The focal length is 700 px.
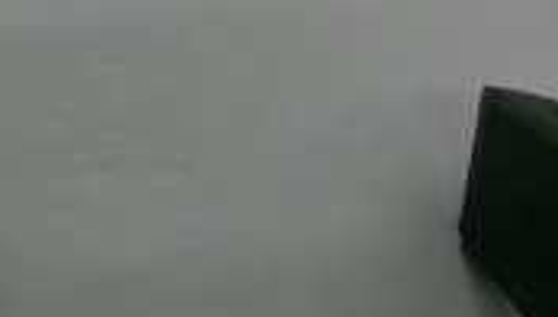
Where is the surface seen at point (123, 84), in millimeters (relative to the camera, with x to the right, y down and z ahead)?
(-26, -12, 112)

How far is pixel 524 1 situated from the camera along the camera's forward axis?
0.131 meters

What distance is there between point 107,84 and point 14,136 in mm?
17

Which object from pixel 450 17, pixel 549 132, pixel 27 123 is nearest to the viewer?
pixel 549 132

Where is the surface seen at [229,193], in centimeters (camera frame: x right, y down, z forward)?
(-0.8, 0.5, 10.8)

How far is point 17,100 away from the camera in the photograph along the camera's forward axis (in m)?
0.108

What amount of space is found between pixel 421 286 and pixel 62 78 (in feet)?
0.208

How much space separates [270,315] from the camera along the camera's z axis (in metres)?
0.102

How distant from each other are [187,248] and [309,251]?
0.018 meters

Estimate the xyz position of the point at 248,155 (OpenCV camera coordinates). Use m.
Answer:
(-0.005, -0.001, 0.111)

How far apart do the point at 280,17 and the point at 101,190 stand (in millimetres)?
44

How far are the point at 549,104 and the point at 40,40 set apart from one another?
77mm

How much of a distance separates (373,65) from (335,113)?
0.038 ft

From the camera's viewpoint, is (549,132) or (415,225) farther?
(415,225)

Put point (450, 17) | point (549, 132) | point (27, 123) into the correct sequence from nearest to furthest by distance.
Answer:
point (549, 132) < point (27, 123) < point (450, 17)

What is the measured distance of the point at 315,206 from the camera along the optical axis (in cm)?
11.0

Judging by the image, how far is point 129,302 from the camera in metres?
0.099

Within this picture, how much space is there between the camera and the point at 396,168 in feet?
0.375

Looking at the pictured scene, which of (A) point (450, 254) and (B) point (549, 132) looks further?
(A) point (450, 254)

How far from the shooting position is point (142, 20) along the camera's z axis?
118mm

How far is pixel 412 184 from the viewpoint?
114mm

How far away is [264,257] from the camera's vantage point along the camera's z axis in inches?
4.13
